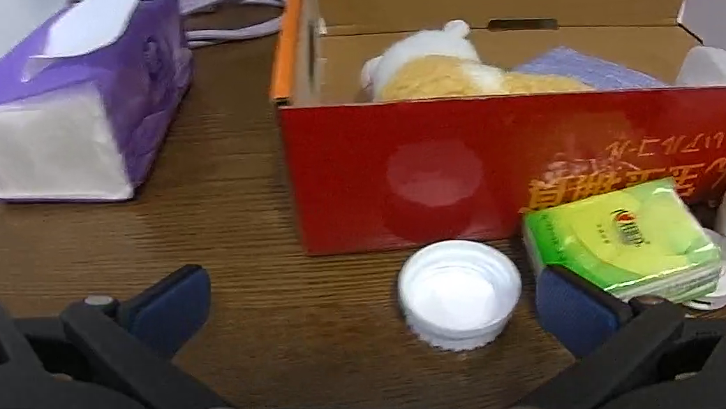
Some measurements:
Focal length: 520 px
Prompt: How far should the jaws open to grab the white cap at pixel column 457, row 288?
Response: Approx. 4.2 centimetres.

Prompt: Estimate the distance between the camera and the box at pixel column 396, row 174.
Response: Approx. 18.4 centimetres.

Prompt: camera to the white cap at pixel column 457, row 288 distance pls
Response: Approx. 17.5 centimetres.

